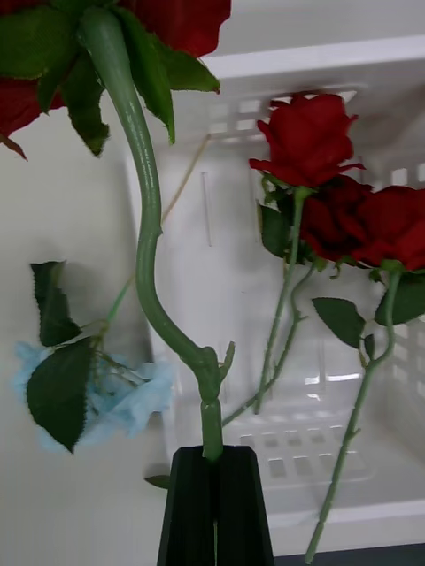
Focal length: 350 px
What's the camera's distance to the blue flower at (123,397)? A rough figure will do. It's 32 cm away.
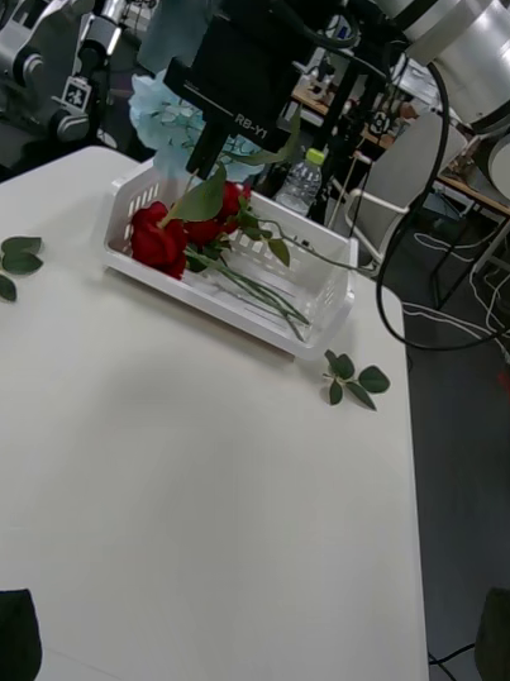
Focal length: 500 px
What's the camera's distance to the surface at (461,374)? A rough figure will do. It's 257 cm away.
